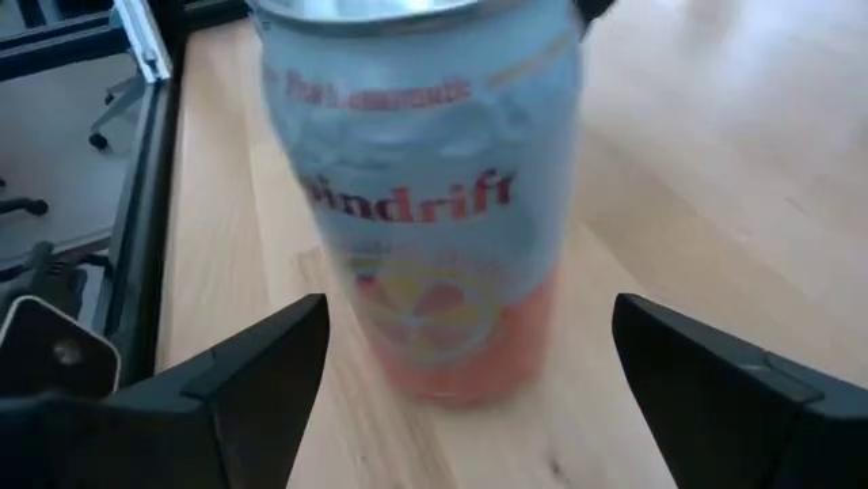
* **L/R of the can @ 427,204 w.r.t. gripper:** left
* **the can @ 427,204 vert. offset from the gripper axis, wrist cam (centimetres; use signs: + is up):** 3
